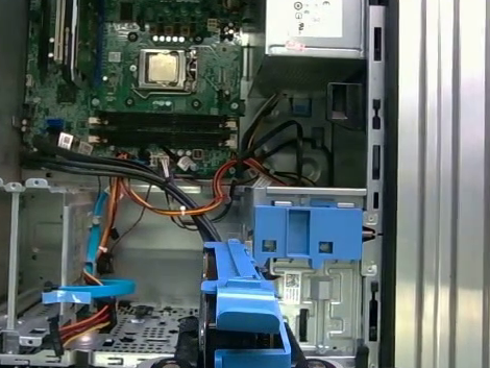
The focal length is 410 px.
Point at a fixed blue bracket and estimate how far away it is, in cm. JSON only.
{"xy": [317, 236], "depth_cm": 30.8}
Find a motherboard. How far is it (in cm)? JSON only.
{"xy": [136, 51], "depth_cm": 46.5}
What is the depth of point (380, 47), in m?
0.317
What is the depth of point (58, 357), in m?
0.301
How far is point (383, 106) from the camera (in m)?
0.315
